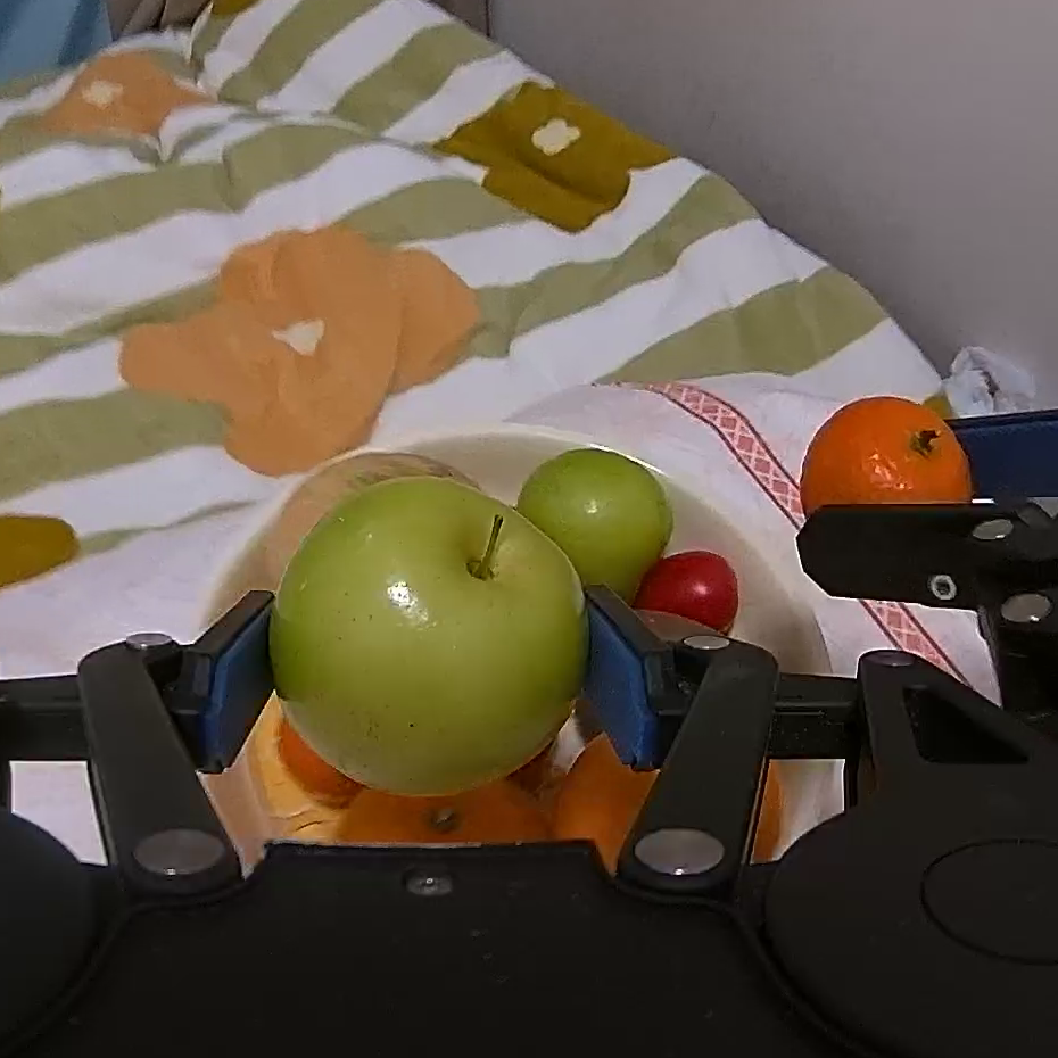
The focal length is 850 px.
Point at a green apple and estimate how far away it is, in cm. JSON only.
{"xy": [429, 634], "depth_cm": 11.8}
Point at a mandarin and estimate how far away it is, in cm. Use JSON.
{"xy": [886, 454], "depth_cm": 14.8}
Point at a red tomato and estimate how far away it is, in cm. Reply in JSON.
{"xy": [691, 588], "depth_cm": 25.7}
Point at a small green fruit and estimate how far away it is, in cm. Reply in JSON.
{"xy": [596, 517], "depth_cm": 25.9}
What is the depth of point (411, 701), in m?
0.116
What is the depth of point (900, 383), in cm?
59.8
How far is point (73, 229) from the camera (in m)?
0.694
